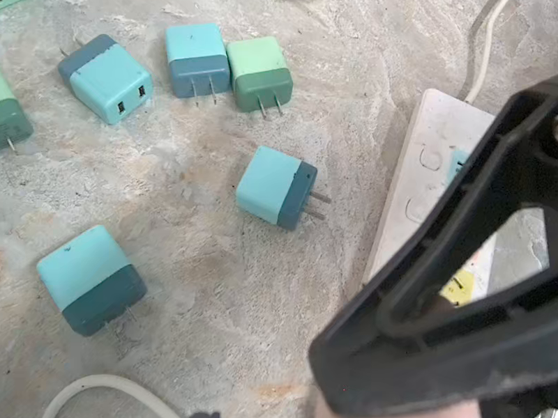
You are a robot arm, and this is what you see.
1. If the blue cube socket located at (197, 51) is nudged a bit to the right in the camera view, does the horizontal gap between it and the blue square socket block located at (108, 80) shrink? Format: JSON
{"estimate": "no"}
2. If a robot told to pick up whichever of the blue square socket block located at (108, 80) or the blue cube socket is on the left grabbed the wrong one, which did it grab? Format: JSON
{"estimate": "the blue cube socket"}
